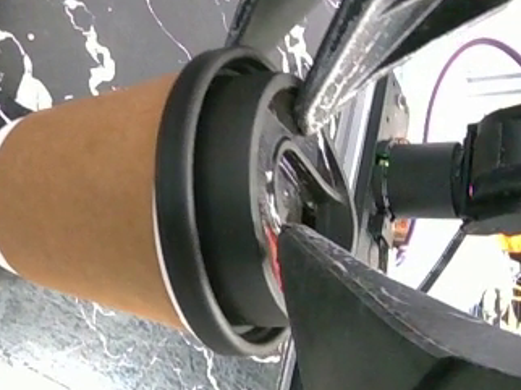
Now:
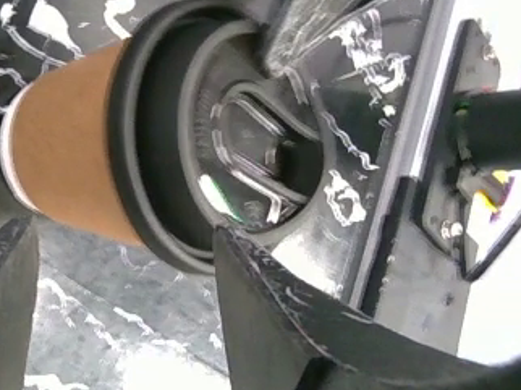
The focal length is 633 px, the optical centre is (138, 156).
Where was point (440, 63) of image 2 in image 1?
[363, 115]
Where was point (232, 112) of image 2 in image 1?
moved
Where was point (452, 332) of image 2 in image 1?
hidden
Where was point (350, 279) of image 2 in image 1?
hidden
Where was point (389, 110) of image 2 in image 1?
hidden
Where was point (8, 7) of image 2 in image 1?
out of view
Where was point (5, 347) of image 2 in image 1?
on the gripper
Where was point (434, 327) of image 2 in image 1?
hidden
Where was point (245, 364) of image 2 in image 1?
on the gripper
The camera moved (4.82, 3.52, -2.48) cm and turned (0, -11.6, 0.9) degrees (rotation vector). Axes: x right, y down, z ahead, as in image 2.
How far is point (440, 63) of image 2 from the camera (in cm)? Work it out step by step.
In image 1: (363, 115)
Lens distortion: small
With the camera's turn undone = (363, 115) rotated by (0, 11.6, -0.9) degrees = (520, 106)
Shift in x = 520 - 440 = 80 px
Pixels from centre = 520 - 138 = 382 px
Depth = (focal length * move right - pixels from centre * move ahead) / shift = (633 * 4.82 - 382 * (-2.48)) / 80 = (3051.06 - (-947.36)) / 80 = 3998.42 / 80 = 50.0 cm
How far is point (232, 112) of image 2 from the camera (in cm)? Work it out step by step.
In image 1: it moved, so can't triangulate
Depth ~ 19.2 cm
